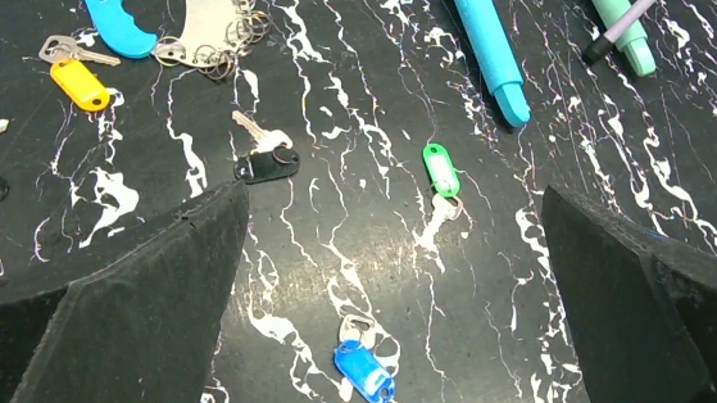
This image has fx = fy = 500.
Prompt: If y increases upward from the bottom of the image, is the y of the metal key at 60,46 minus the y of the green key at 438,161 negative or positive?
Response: positive

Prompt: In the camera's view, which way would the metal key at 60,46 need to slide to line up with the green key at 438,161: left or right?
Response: right

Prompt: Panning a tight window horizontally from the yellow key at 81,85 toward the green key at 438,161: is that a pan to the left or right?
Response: right

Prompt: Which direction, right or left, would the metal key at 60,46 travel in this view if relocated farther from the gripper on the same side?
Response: left

